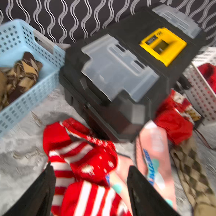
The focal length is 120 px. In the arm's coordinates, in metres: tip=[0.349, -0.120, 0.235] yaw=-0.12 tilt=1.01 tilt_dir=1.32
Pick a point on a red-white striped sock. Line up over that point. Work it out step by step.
Red-white striped sock: pixel (90, 199)
Going straight down, the gripper lands at: (73, 178)
Offset right in the image ≈ 0.029 m
Offset up in the image ≈ -0.031 m
Image right, in the arm's axes = (cos(yaw), sin(yaw)) = (cos(-0.12), sin(-0.12)) = (0.993, -0.120)
Image up, in the arm's axes = (-sin(yaw), cos(yaw)) = (0.120, 0.993)
Move = offset right * image right + offset up * image up = 0.029 * (0.993, -0.120) + (-0.031) * (0.120, 0.993) = (0.025, -0.034) m
Target = tip + move = (0.349, -0.120) + (0.025, -0.034) = (0.374, -0.154) m
Length of the move = sqrt(0.025^2 + (-0.034)^2) = 0.042 m
Lined up to begin with (within 0.02 m)? 0.042 >= 0.02, so no
